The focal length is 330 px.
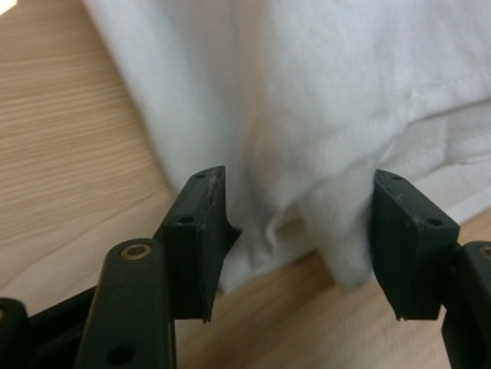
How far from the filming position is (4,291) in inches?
4.05

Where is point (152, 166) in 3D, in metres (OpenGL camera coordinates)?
(-0.034, 0.007, -0.126)

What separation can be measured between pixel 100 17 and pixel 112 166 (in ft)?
0.189

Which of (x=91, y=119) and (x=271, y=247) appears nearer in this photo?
(x=271, y=247)

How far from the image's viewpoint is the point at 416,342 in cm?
11.9

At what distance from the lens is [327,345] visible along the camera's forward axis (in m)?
0.116

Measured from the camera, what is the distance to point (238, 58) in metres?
0.122

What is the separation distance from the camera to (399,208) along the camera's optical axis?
78mm

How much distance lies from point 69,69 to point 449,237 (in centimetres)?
15.5

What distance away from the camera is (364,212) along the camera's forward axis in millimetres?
95

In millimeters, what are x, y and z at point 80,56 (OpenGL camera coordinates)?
(-73, 57, -151)

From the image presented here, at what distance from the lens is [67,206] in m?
0.118

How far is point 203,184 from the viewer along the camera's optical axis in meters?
0.092

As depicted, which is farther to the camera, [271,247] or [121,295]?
[271,247]

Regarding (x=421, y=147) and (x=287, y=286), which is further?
(x=421, y=147)

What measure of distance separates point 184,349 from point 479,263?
0.090 metres
